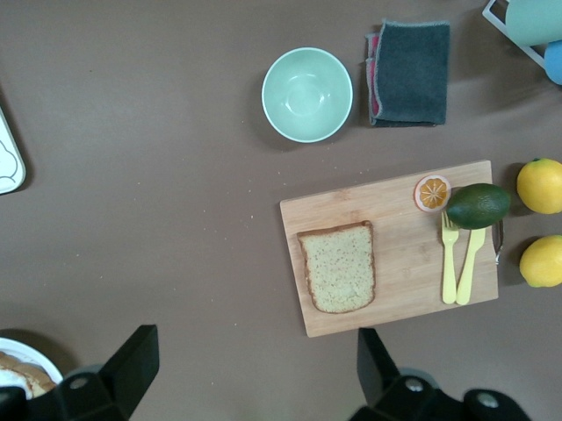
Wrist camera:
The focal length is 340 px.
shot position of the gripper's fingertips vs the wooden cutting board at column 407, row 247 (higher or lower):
lower
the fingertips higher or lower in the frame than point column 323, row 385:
higher
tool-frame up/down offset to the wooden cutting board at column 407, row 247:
down by 4.1 centimetres
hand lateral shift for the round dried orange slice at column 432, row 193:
right by 24.1 centimetres
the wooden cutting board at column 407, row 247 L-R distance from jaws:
right by 21.1 centimetres
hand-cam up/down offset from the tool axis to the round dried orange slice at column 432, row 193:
up by 4.7 centimetres
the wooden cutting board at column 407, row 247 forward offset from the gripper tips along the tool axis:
37.2 centimetres
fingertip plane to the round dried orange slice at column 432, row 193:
35.7 centimetres
